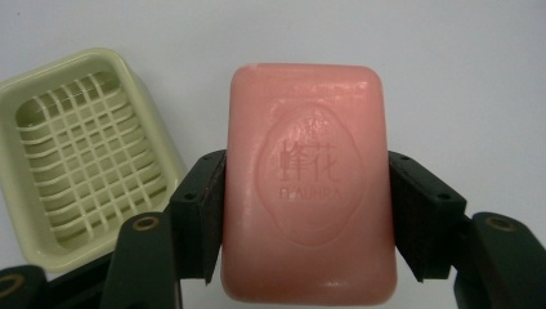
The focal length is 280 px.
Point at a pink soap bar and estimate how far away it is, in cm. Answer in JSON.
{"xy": [308, 250], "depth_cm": 7.9}
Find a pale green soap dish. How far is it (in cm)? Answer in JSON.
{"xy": [92, 170], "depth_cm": 16.8}
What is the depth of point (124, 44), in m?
0.215
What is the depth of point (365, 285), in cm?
7.8
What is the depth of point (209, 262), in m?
0.075
